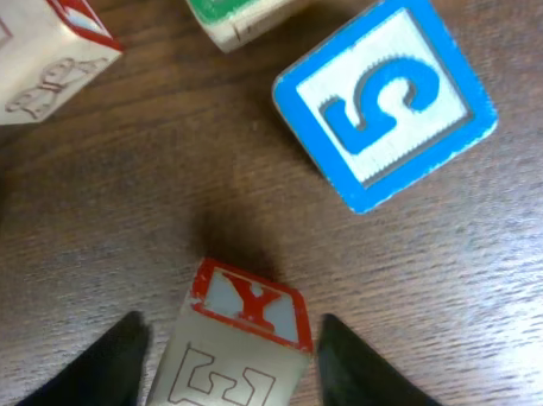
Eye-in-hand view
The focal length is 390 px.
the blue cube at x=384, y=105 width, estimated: 3.1 cm
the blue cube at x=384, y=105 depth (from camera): 6.9 cm
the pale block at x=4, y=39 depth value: 7.3 cm
